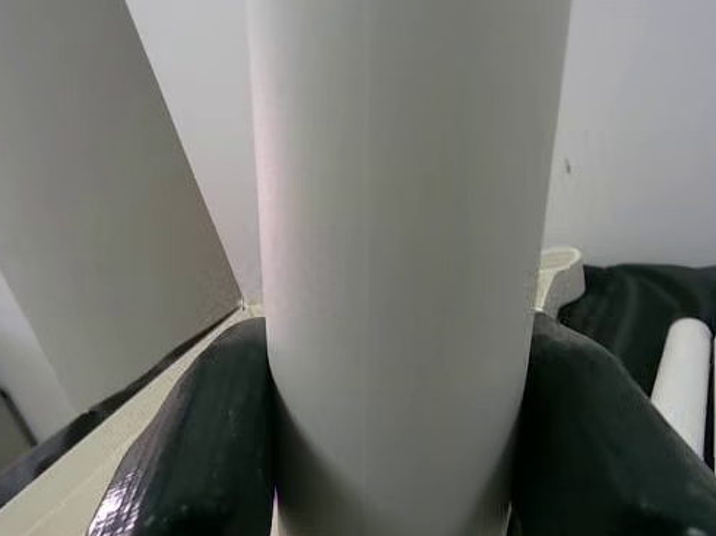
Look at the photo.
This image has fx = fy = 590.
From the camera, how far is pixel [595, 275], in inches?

20in, roughly.

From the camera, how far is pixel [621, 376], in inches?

3in, roughly.

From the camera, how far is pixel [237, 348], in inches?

3in, roughly.

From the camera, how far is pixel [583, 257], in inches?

22in, roughly.

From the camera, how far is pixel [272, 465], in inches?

3in, roughly.

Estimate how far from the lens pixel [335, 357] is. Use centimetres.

6cm or so.

